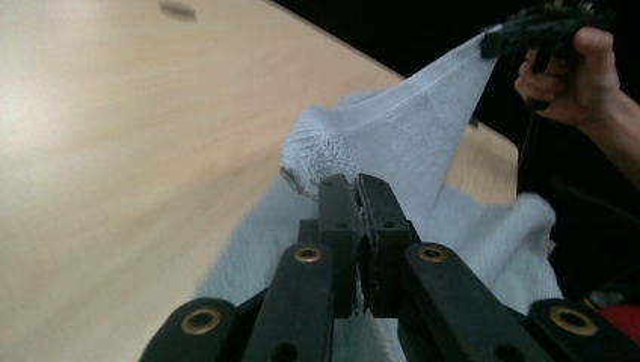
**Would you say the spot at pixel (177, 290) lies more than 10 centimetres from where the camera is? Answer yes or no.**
yes

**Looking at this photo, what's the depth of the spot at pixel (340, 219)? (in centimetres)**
~8.4 centimetres

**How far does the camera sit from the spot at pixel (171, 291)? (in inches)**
~6.9 inches

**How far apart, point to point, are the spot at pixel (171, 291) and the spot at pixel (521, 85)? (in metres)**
~0.396 metres

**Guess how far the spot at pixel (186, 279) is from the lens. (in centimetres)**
~18.3 centimetres

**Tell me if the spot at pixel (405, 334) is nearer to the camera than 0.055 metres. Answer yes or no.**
no

